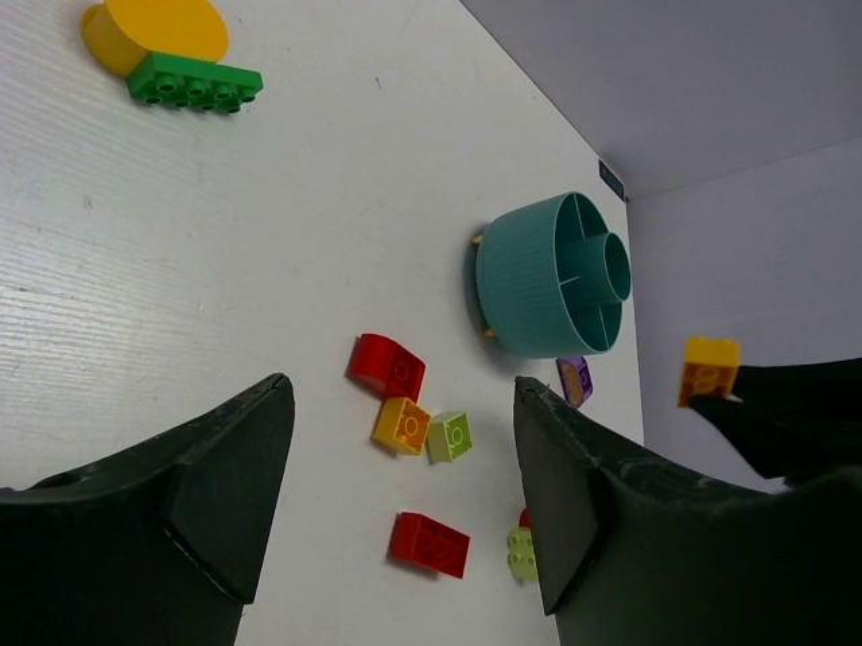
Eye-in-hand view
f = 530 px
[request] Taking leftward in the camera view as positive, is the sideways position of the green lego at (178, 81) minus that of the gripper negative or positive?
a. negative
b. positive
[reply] b. positive
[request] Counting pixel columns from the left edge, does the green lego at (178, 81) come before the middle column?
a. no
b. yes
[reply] b. yes
